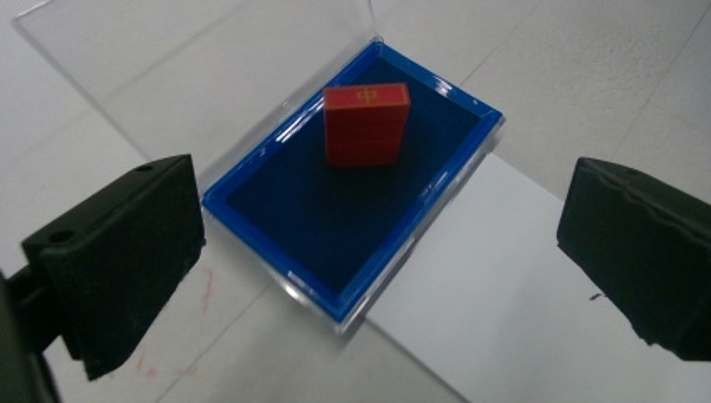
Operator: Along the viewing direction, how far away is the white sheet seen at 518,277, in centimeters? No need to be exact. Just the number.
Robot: 17
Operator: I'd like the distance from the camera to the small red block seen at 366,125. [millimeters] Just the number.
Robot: 144
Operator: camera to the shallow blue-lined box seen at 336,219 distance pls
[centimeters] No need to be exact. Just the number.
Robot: 16
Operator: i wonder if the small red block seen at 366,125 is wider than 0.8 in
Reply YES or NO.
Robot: YES.
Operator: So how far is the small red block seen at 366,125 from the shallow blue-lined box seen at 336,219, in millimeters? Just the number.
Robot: 43
